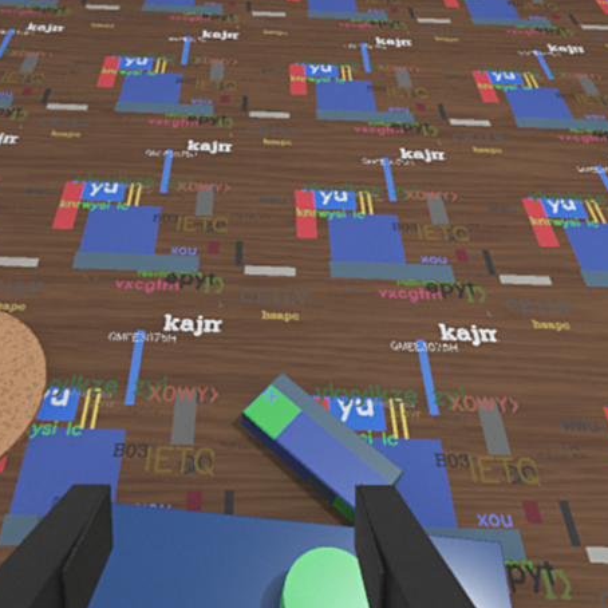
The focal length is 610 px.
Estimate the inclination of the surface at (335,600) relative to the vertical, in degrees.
90

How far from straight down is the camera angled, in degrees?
37

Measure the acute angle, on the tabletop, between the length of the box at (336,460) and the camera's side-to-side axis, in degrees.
40

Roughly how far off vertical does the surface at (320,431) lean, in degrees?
90

